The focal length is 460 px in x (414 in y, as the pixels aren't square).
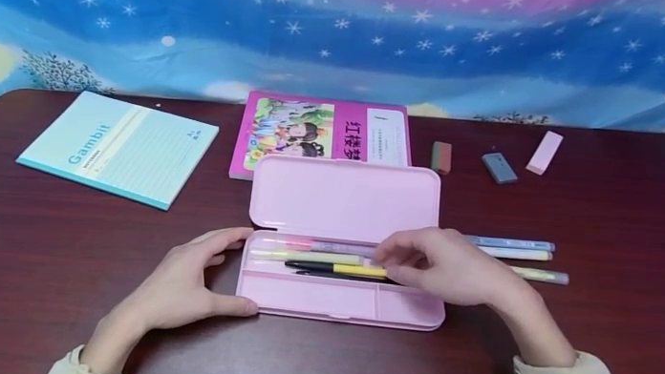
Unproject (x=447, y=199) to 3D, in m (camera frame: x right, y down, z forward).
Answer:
(0.138, 0.015, 0.584)

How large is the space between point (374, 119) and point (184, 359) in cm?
38.5

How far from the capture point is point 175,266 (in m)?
0.41

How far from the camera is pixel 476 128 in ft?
2.39

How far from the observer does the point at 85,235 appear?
1.559ft

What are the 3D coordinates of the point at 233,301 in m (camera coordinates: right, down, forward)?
(-0.091, 0.116, 0.427)

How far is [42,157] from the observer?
0.52 meters

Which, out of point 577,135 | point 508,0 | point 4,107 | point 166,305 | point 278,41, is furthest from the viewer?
point 577,135

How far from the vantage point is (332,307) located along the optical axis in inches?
18.21

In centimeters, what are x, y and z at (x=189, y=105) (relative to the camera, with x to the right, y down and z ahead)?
(-19.8, -12.5, 60.8)

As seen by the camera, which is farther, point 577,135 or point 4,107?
point 577,135

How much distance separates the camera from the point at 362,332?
18.44 inches

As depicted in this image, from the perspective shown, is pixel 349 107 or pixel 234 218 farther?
pixel 349 107

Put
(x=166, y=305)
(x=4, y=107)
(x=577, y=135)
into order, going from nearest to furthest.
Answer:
(x=166, y=305)
(x=4, y=107)
(x=577, y=135)

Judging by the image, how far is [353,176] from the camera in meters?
0.51

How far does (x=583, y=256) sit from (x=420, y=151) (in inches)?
9.03

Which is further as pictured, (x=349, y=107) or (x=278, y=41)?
(x=349, y=107)

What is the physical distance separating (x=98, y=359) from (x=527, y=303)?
1.085ft

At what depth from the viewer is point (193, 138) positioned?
1.855 feet

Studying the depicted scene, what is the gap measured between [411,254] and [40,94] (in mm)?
541

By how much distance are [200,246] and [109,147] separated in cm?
22.1

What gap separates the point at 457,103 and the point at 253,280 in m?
0.38

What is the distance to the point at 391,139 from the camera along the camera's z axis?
1.967 ft
